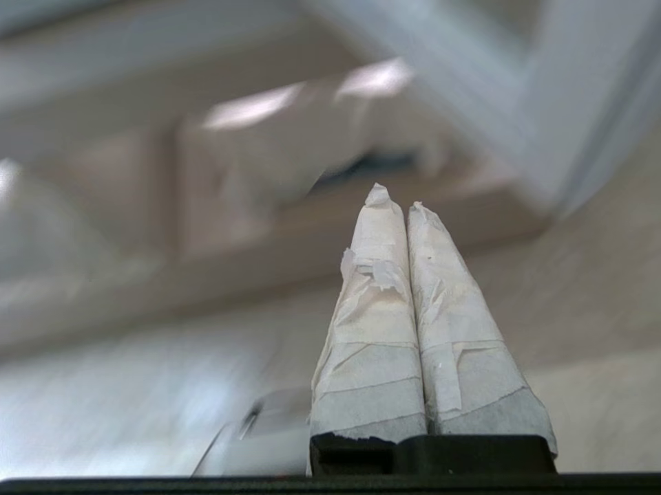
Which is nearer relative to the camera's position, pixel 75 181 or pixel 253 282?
pixel 75 181

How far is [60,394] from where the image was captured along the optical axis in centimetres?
137.4

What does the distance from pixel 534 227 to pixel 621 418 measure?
517 mm

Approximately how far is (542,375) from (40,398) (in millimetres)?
1436

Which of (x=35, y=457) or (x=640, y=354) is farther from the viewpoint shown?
(x=35, y=457)

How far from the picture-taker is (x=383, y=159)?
34.29 inches

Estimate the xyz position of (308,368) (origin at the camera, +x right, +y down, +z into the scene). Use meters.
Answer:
(-0.057, 0.334, 1.238)

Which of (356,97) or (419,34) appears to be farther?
(356,97)

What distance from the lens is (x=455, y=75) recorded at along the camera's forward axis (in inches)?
11.79

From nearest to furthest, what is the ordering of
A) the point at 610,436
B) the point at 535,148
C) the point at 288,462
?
the point at 535,148 < the point at 288,462 < the point at 610,436

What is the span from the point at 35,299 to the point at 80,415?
1.603 feet

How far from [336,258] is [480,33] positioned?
0.827 metres

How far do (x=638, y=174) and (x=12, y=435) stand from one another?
1968 mm

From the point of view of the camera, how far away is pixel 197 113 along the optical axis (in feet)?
1.790

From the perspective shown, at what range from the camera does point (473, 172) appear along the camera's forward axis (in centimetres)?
88.0

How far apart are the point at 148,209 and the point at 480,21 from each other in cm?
74.7

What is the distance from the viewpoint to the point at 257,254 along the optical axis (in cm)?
99.8

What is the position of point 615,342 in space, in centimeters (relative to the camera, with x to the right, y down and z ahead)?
(73.3, 24.5, 108.5)

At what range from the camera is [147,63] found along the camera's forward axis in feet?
1.525

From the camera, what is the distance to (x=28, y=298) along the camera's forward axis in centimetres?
102.4

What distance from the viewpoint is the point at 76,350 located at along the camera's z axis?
1.410 m

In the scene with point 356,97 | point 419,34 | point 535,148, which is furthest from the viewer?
point 356,97

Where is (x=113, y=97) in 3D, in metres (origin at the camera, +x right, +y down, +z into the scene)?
(-0.235, -0.164, 0.502)
